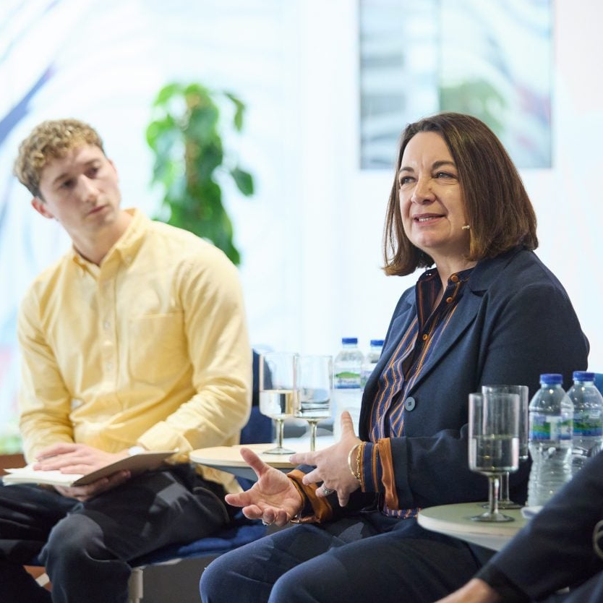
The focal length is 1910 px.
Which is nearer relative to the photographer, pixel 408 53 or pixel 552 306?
pixel 552 306

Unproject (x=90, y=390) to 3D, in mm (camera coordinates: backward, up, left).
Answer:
(-6079, -282, 674)

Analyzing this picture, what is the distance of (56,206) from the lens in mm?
6071

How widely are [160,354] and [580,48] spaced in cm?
483

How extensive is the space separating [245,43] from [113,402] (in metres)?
5.60

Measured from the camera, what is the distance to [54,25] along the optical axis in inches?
428

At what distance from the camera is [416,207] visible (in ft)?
14.1

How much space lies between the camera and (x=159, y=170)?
10056mm

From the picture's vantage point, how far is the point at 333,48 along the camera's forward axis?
10664mm

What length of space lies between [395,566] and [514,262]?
2.41 feet

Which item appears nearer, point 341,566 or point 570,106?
point 341,566

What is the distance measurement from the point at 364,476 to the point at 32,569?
4406 mm

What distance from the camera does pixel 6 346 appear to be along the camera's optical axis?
10.7m

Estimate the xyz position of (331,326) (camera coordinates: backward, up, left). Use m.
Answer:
(-10.75, -0.14, -0.17)

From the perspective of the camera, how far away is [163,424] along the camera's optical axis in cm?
558

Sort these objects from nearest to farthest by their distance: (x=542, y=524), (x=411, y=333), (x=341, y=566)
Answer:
(x=542, y=524) < (x=341, y=566) < (x=411, y=333)

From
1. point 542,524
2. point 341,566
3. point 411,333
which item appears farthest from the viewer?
point 411,333

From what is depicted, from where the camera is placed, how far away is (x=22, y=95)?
10791mm

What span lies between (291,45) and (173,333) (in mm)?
5442

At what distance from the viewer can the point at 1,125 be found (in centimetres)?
1072

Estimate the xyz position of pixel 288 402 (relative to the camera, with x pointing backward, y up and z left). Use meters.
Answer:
(-5.01, -0.26, 0.03)

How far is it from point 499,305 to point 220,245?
6.18 m

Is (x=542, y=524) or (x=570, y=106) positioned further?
(x=570, y=106)
